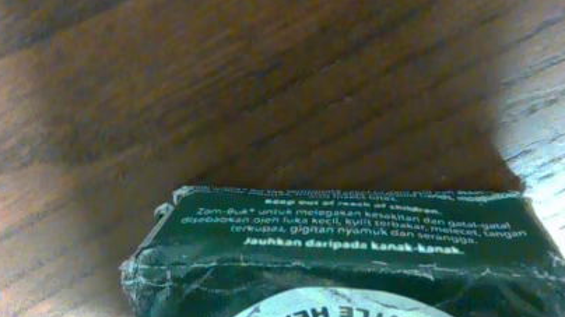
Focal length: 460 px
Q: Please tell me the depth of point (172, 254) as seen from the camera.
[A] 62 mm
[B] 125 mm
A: [A] 62 mm
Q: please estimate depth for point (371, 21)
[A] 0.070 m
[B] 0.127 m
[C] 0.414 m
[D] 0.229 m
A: [A] 0.070 m
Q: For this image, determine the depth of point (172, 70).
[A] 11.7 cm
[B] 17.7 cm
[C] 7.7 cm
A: [C] 7.7 cm
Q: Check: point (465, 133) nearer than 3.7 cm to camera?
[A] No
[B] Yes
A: [A] No
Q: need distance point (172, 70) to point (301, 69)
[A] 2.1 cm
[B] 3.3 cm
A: [A] 2.1 cm
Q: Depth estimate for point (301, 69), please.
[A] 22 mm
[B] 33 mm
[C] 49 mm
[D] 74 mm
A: [D] 74 mm
